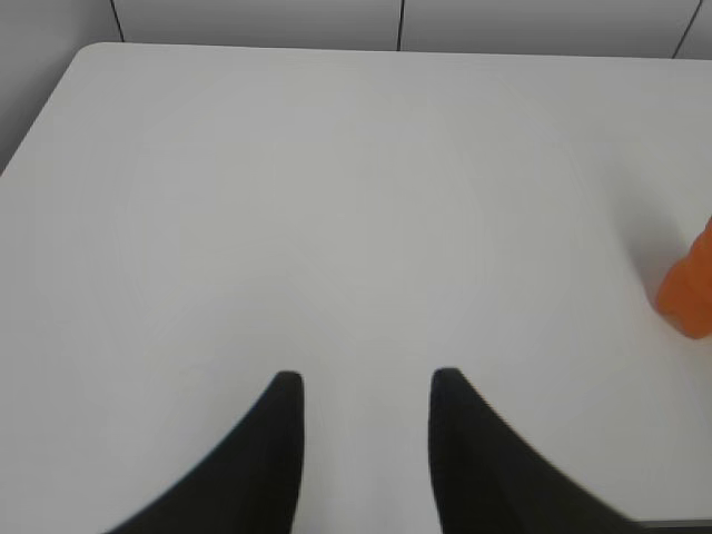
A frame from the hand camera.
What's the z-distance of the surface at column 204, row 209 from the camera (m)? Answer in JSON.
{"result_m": 0.49}
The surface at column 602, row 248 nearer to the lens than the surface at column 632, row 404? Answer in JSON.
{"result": false}
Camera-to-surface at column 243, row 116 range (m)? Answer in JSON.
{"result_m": 0.59}
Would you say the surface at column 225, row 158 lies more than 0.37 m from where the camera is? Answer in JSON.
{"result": true}
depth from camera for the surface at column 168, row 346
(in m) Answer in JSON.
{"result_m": 0.40}
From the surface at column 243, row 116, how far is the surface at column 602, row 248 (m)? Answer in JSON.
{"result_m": 0.38}
